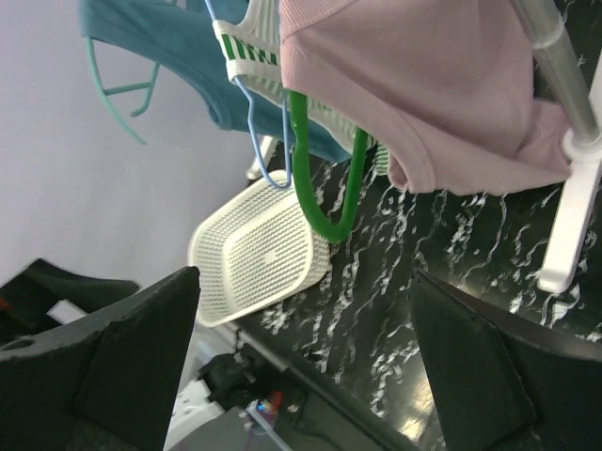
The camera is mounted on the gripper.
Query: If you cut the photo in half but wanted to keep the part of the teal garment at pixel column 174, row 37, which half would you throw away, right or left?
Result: Right
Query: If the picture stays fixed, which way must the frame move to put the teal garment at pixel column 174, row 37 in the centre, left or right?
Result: Left
